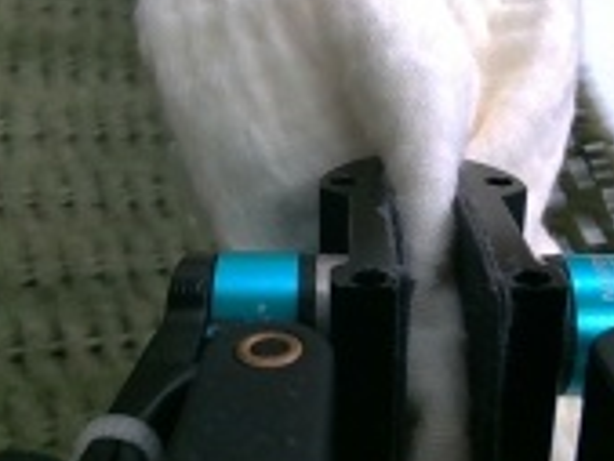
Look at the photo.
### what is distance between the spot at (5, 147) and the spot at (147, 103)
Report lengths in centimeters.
That's roughly 5.2 cm.

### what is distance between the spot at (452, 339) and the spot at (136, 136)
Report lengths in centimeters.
That's roughly 19.3 cm.

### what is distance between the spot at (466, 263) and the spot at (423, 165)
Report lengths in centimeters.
That's roughly 1.7 cm.

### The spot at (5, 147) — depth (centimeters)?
The depth is 24.4 cm.

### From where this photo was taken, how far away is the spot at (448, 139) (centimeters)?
It's 10.7 cm away.

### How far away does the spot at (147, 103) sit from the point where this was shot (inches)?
10.8 in or so.

